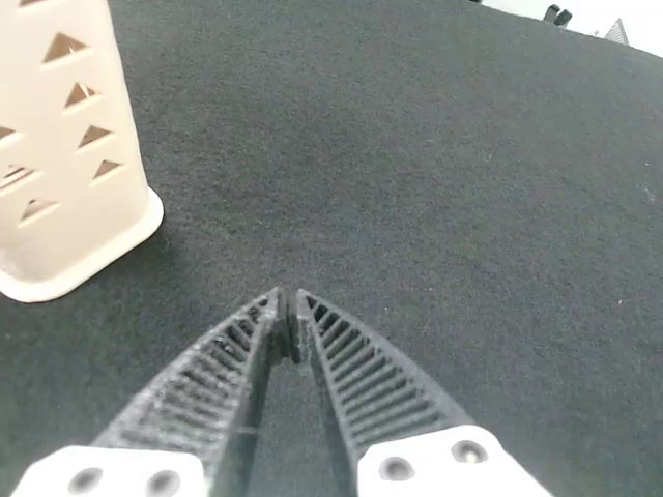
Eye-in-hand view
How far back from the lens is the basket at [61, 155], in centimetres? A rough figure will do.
15 centimetres
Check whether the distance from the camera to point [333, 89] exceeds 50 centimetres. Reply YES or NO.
NO
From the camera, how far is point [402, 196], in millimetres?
238 millimetres
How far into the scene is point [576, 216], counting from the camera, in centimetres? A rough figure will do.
24 centimetres
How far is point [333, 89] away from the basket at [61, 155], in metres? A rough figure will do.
0.17 metres
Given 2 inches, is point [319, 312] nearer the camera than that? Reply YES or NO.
NO
